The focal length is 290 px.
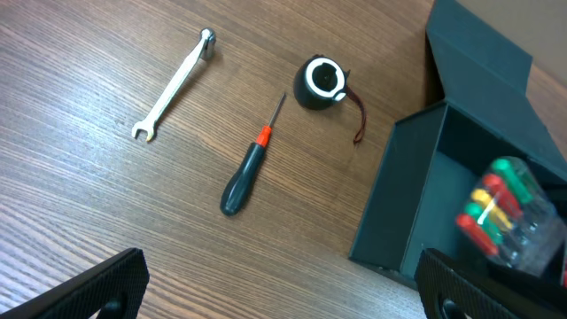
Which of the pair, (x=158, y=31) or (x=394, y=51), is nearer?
(x=158, y=31)

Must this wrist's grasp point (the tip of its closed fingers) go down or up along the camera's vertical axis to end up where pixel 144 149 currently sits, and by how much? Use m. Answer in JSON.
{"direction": "up", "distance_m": 0.044}

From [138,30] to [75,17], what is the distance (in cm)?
5.6

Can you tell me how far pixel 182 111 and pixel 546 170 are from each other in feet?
1.333

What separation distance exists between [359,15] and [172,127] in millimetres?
281

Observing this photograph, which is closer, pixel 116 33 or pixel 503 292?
pixel 503 292

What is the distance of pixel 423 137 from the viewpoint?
0.299m

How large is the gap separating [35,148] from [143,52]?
5.12 inches

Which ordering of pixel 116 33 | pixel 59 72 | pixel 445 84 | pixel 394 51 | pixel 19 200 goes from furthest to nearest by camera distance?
1. pixel 394 51
2. pixel 445 84
3. pixel 116 33
4. pixel 59 72
5. pixel 19 200

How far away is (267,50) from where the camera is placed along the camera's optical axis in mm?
331

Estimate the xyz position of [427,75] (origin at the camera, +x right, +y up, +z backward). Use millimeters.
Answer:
(200, 117, -397)

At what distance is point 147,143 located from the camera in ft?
0.905

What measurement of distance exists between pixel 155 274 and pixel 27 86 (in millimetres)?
204

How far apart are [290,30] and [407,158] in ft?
0.663

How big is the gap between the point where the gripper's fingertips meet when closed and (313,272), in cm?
22.6

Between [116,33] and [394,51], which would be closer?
[116,33]

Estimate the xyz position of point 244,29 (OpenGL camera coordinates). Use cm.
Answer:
(-4.4, 14.9, -32.8)

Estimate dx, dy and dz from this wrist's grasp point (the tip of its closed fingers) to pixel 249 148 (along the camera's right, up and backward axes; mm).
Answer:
(-34, 46, -197)

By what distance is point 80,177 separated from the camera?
0.835ft

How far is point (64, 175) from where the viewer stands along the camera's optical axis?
25.1 cm

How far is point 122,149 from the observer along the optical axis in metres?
0.269

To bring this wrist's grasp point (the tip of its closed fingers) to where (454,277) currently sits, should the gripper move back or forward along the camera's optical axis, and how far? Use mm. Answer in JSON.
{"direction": "back", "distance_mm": 20}

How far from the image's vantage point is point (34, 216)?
0.240 meters

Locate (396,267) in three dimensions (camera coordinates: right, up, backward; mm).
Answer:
(97, -92, -247)

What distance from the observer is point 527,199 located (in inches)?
9.67

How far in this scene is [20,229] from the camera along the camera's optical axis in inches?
9.29

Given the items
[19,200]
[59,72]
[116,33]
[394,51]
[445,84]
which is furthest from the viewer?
[394,51]
